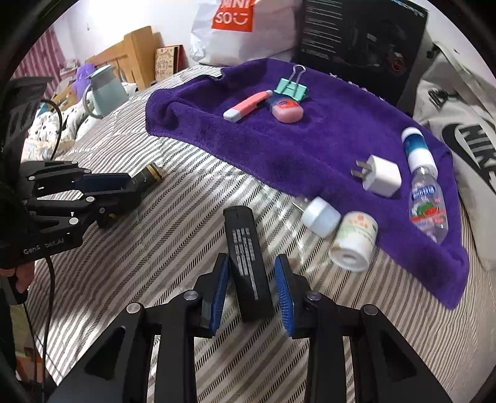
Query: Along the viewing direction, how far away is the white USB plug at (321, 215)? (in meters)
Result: 0.12 meters
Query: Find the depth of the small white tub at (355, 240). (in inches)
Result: 4 inches
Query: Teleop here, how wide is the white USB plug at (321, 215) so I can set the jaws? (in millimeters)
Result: 22 millimeters
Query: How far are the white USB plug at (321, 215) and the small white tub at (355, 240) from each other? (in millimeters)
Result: 28 millimeters
